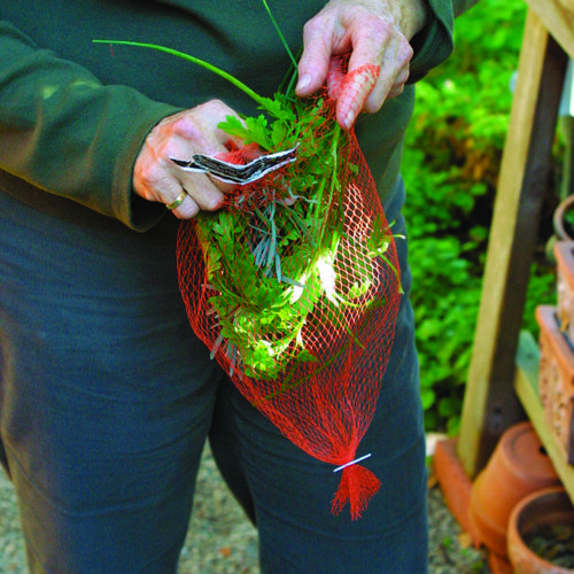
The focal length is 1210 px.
> what is distance of the wooden post near (513, 248) to the camera
I need it in meters. Roughly is fine.
Roughly 1.72 meters
> Depth to the red mesh bag, please. I need it in meters. Roughly is fine.
Roughly 1.04 meters
> Next: depth of the terracotta flower pot near (507, 485) minus depth of the green stem near (198, 63). I need it in meters. Roughly is fine.
Roughly 0.69 meters
> How far away does the point at (325, 397) sit from the point where this was shot (meters)? Roughly is fine.
Roughly 1.10 meters
> Looking at this photo, is the point at (2, 53) or the point at (537, 49) farther from where the picture was taken?
The point at (537, 49)
> The point at (78, 45) closer than 0.5 meters to the lens? Reply YES or NO.
NO
> what is distance between the terracotta flower pot near (507, 485) and the wooden post near (513, 248)
I need it in meters. Roughly is fine.
Roughly 0.34 meters
